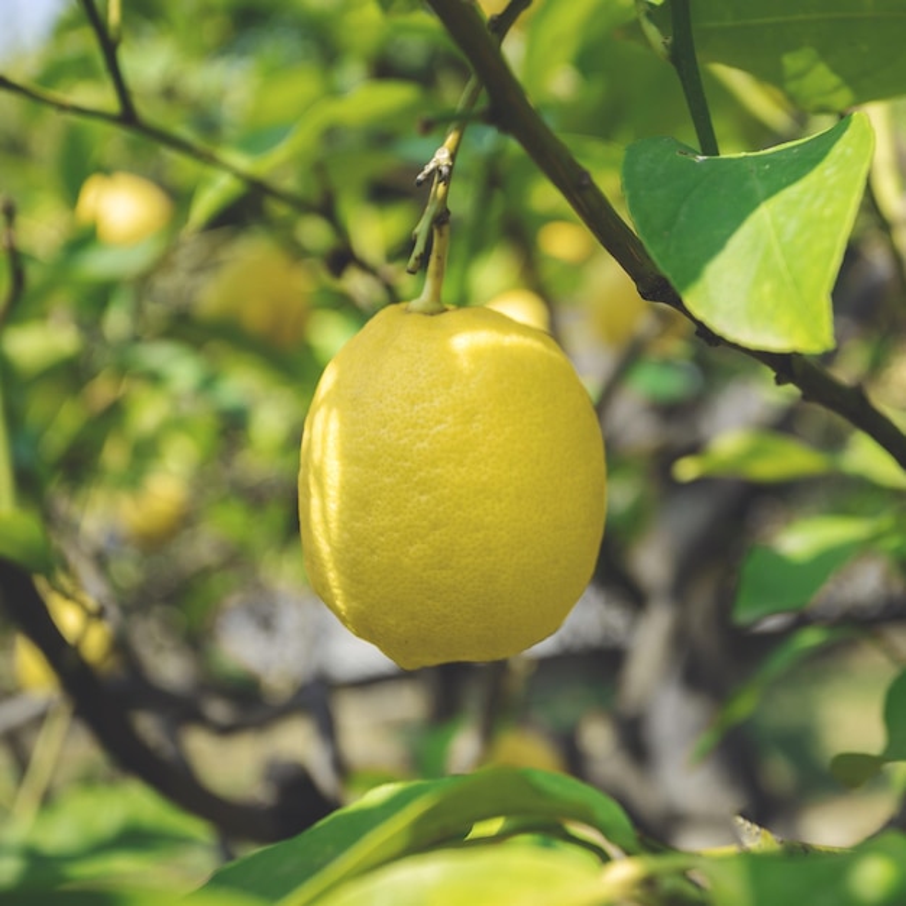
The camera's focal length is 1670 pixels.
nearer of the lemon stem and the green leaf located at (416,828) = green leaf
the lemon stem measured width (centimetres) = 0.4
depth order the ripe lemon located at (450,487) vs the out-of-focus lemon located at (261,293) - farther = out-of-focus lemon
